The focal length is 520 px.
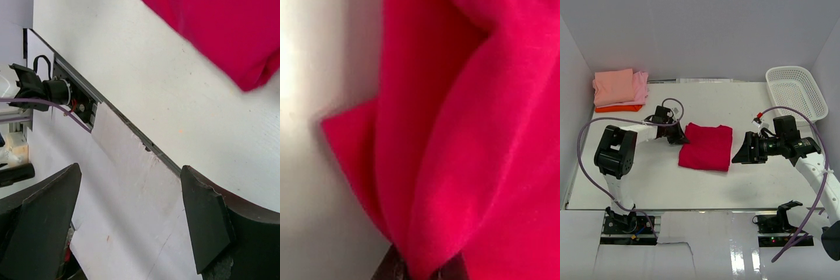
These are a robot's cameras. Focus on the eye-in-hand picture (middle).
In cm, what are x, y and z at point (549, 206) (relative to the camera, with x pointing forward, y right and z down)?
(16.6, 4.3, 2.2)

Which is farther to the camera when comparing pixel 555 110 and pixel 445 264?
pixel 555 110

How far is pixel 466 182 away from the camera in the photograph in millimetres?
130

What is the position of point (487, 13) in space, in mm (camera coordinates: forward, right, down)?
(127, 16, -30)

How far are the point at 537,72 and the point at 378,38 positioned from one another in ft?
0.14

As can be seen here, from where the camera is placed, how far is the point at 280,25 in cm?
10.6

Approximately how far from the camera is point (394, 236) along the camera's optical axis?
0.412 feet

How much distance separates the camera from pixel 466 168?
0.427 feet

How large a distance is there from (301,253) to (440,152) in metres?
0.04

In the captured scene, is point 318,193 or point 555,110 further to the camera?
point 555,110

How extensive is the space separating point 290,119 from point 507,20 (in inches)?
2.21

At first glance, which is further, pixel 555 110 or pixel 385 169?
pixel 555 110

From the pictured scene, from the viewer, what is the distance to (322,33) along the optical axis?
11.2 centimetres

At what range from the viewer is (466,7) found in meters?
0.13

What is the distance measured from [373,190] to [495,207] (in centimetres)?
4.0

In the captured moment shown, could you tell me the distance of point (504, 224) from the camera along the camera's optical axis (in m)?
0.16

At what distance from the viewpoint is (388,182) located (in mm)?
126

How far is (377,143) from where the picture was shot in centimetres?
12.4

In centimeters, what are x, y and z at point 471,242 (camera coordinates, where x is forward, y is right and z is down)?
(15.2, 1.6, 3.1)

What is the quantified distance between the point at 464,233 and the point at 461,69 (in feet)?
0.14
